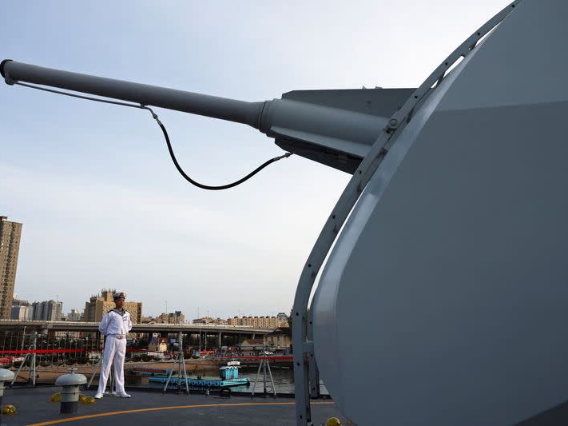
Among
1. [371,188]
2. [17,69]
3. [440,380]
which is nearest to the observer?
[440,380]

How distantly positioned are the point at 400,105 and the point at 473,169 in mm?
1956

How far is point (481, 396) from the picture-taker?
143cm

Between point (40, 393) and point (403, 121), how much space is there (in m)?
8.39

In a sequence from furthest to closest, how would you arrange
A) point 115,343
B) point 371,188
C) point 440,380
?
point 115,343, point 371,188, point 440,380

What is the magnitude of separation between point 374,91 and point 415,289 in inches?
95.8

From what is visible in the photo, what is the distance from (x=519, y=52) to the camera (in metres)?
1.79

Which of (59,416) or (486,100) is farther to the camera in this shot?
(59,416)

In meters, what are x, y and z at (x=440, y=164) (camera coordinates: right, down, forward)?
(0.62, -0.19, 1.69)

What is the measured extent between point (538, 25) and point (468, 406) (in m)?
1.55

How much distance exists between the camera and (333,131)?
373 centimetres

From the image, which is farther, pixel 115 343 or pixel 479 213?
pixel 115 343

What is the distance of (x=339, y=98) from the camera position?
12.4ft

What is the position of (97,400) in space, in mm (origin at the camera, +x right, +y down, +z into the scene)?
(-2988, 2990, 6934)

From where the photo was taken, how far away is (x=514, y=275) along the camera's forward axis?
57.6 inches

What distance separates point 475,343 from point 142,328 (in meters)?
75.9

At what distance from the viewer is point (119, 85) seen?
506 centimetres

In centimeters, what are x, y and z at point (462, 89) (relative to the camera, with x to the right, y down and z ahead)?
(74, -51, 178)

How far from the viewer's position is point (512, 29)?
1.85 m

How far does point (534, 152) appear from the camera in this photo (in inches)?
61.9

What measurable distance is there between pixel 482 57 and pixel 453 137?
420mm

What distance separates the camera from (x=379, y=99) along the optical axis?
141 inches

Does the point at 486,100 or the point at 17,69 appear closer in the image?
the point at 486,100
